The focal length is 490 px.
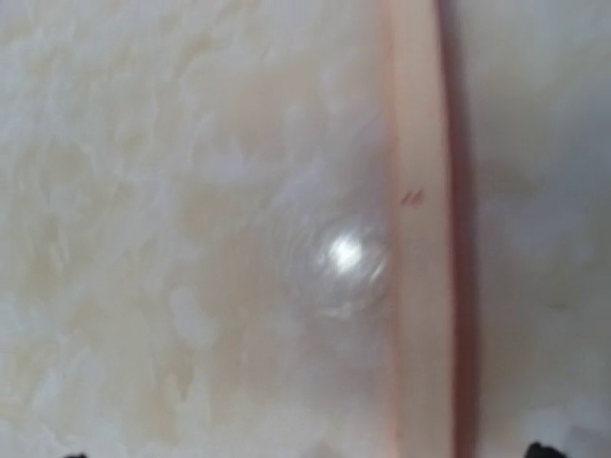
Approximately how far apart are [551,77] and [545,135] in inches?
0.75

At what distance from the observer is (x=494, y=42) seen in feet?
0.482

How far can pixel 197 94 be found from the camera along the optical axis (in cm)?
18.8

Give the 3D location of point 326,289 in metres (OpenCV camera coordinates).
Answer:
(0.008, 0.019, 0.157)

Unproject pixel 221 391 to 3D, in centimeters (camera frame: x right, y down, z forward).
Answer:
(-2.8, 5.7, 16.6)

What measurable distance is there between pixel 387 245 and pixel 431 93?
0.170ft

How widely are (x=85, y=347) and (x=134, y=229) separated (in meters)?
0.055

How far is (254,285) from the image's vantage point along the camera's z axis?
167 millimetres

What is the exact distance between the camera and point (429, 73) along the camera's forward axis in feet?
0.505

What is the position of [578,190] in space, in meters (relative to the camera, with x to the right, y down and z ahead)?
(0.082, -0.012, 0.132)

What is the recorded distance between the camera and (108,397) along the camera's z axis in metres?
0.184

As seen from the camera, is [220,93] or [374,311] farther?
[220,93]

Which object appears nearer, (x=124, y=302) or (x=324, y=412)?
(x=324, y=412)

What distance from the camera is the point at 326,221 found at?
0.160 m

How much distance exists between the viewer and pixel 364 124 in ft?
0.525

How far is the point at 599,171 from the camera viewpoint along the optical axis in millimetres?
130

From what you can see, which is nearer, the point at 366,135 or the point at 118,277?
the point at 366,135

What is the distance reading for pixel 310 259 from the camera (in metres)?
0.160

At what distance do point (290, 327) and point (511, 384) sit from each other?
2.81 inches

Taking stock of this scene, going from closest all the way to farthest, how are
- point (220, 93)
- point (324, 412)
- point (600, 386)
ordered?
point (600, 386), point (324, 412), point (220, 93)

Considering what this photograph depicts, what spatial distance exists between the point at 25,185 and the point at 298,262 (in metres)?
0.153

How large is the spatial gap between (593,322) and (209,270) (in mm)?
127

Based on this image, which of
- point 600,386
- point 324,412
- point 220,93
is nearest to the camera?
point 600,386
